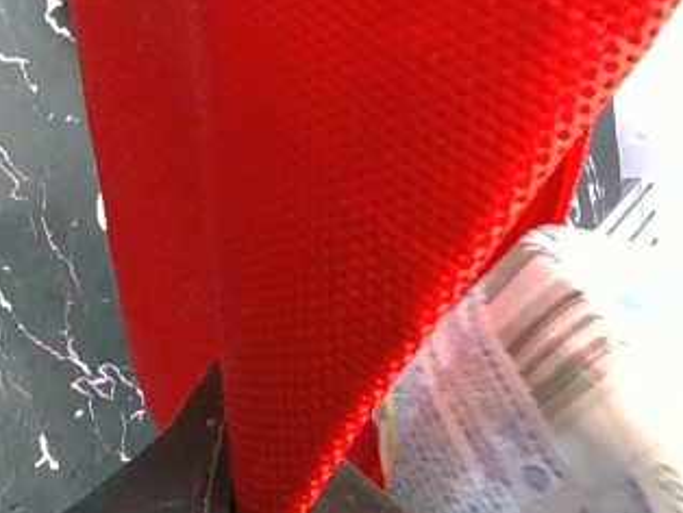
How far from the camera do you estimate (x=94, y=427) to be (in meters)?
0.324

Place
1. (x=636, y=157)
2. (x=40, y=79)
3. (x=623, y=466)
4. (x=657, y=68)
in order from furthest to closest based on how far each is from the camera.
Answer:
(x=636, y=157), (x=657, y=68), (x=40, y=79), (x=623, y=466)

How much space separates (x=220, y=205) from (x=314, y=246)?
0.037 feet

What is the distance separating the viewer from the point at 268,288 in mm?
74

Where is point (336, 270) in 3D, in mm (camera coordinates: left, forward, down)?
(1, 70, 1)

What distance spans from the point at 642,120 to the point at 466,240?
2.572ft

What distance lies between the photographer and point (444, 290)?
0.067 meters

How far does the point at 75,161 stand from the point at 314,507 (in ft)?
0.830

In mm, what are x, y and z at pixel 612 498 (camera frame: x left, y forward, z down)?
(-26, 86, 24)

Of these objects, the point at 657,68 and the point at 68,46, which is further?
the point at 657,68

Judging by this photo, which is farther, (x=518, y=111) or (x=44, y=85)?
(x=44, y=85)

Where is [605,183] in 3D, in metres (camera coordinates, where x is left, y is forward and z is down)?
(-0.225, 0.757, -0.062)

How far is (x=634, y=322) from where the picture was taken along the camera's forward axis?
85 mm

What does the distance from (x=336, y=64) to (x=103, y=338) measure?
0.276 meters

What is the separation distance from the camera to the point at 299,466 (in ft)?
0.247

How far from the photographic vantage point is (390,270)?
6.8 centimetres

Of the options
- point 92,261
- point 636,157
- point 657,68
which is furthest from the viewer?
point 636,157

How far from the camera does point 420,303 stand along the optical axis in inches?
2.64

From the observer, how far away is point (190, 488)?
0.088 m

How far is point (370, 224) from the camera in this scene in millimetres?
68

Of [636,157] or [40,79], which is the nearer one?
[40,79]
